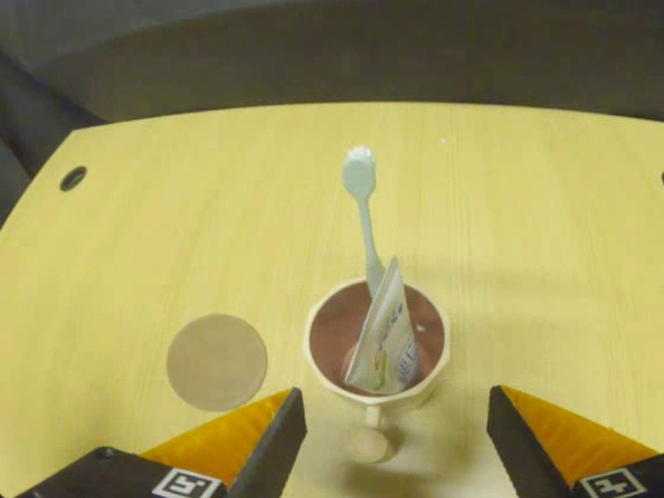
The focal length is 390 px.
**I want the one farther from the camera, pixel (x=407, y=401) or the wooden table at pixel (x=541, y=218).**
wooden table at pixel (x=541, y=218)

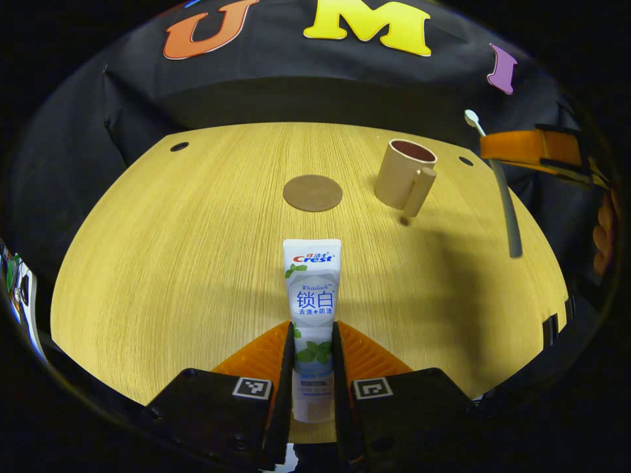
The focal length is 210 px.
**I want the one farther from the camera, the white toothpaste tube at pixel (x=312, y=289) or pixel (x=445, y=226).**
pixel (x=445, y=226)

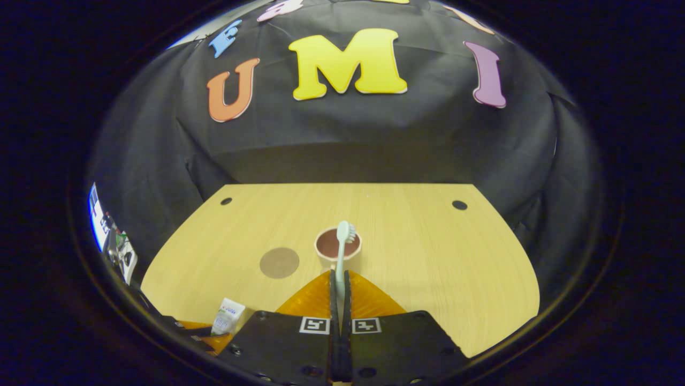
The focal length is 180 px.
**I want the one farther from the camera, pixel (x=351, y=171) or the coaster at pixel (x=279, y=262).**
pixel (x=351, y=171)

